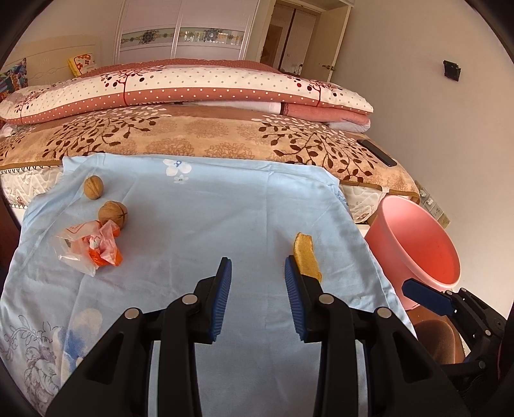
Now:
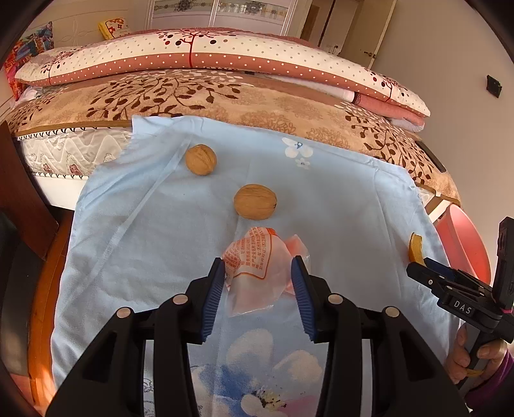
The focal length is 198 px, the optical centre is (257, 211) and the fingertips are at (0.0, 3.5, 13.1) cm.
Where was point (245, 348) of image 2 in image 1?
[84, 321]
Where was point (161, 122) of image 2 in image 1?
[80, 160]
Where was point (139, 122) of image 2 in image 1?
[66, 162]
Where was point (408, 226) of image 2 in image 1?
[306, 227]
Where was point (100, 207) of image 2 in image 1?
[33, 224]
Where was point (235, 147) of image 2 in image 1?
[125, 173]
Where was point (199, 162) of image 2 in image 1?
[88, 189]
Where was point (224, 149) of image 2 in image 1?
[116, 176]
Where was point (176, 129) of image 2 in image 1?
[86, 165]
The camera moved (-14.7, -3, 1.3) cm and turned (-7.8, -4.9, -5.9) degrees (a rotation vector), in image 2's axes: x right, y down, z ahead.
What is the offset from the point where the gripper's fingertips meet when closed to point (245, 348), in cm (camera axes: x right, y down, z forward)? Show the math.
Same point in image 1: (84, 321)
Lens distortion: too large to triangulate
Depth ≈ 11.6 cm
Right of the camera ≈ -0.9 cm
Down from the camera ≈ 9.7 cm
From the fingertips = (right, down, depth) − fingertips = (-0.9, 9.7, 11.6) − (0.0, 3.5, 13.1) = (-0.9, 6.2, -1.5) cm
Would closing now pinch that exact spot? no
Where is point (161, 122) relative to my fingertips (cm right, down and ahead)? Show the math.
Same point in image 1: (80, 160)
Lens distortion: too large to triangulate
Depth ≈ 22.3 cm
Right of the camera ≈ -12.9 cm
Down from the camera ≈ -11.9 cm
From the fingertips = (right, down, depth) − fingertips = (-12.9, -11.9, 22.3) − (0.0, 3.5, 13.1) = (-12.9, -15.4, 9.2) cm
Would closing now pinch that exact spot? no
